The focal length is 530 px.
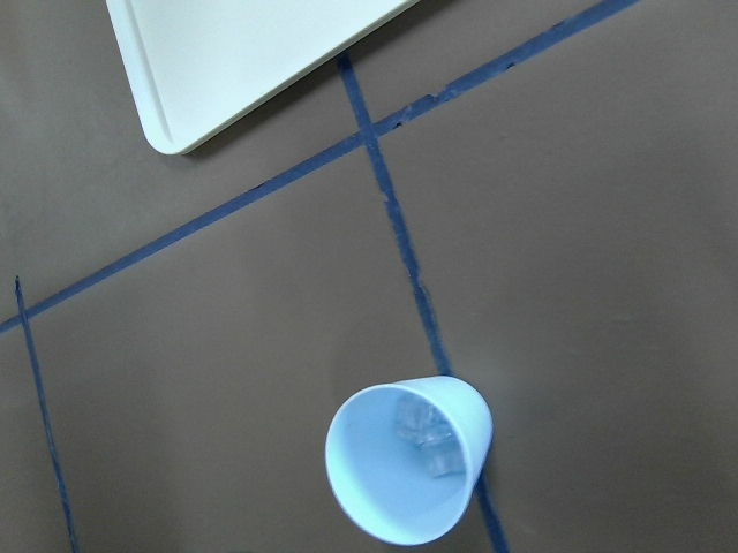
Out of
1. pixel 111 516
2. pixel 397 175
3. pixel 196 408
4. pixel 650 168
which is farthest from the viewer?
pixel 111 516

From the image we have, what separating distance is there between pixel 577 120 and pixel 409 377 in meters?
0.184

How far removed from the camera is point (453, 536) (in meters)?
0.333

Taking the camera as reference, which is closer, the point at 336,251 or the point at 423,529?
the point at 423,529

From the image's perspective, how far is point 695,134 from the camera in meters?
0.276

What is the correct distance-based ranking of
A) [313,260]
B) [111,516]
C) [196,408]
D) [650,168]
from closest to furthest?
[650,168], [313,260], [196,408], [111,516]

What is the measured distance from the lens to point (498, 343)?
32.1 cm

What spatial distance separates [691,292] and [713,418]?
0.066 metres

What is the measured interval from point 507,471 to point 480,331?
85 millimetres

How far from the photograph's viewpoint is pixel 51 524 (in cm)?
50.5

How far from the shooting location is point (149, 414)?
0.448 m

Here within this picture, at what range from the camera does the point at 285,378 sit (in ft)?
1.274

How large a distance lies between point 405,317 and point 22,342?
0.408 m

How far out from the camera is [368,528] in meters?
0.268

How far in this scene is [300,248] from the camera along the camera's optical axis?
0.382 meters

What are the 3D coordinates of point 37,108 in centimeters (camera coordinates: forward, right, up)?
(51.4, -32.2, 16.1)

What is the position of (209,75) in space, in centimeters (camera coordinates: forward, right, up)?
(41.5, -12.5, 15.6)

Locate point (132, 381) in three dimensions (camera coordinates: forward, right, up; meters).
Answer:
(0.457, -0.204, -0.092)

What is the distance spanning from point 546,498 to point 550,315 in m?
0.107

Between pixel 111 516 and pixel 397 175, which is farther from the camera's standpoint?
pixel 111 516

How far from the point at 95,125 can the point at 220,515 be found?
35.3 cm

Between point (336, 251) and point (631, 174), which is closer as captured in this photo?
point (631, 174)

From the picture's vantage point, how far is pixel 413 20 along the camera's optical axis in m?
0.344
